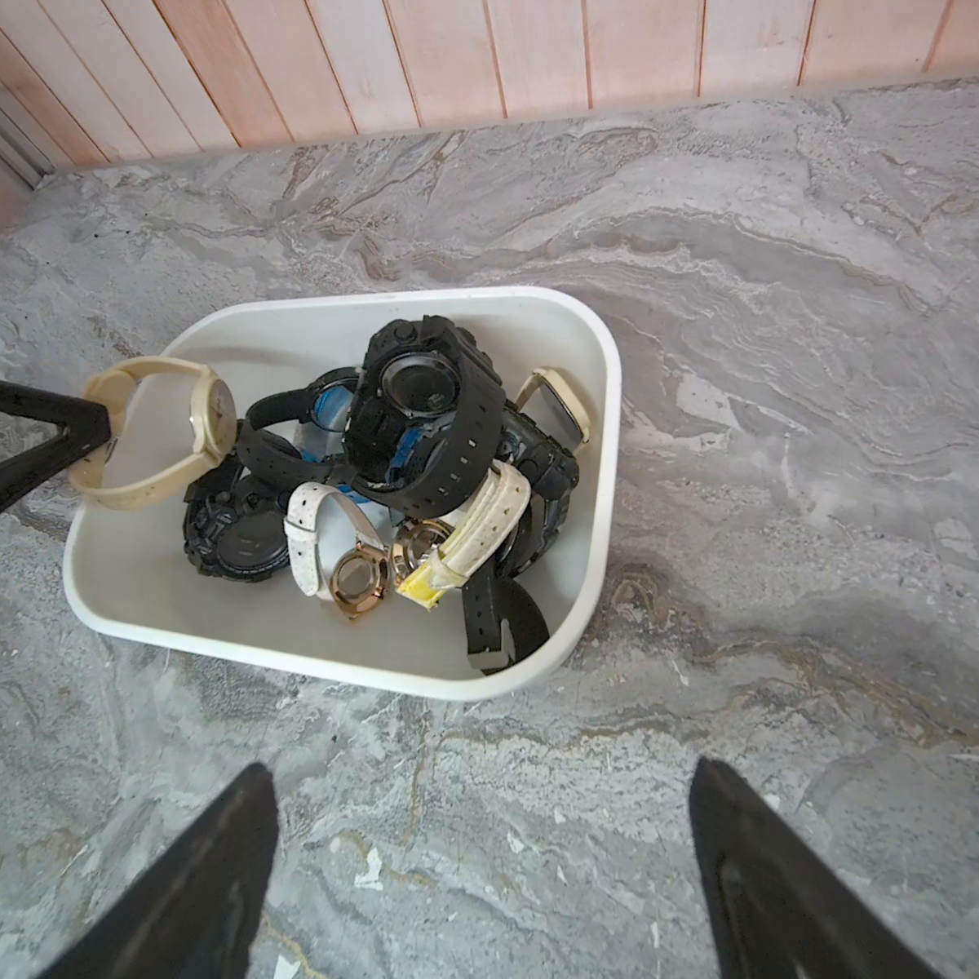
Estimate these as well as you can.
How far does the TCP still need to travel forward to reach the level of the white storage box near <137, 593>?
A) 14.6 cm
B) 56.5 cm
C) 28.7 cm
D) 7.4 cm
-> A
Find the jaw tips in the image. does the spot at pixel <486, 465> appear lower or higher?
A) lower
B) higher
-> B
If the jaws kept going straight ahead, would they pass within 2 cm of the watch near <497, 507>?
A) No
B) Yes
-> B
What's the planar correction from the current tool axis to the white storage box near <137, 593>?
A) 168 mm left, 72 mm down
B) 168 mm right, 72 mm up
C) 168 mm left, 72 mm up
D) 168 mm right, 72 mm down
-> A
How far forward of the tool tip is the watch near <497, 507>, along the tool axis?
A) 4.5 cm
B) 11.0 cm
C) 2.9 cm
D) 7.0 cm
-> B
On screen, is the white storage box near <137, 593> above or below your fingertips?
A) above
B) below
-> A
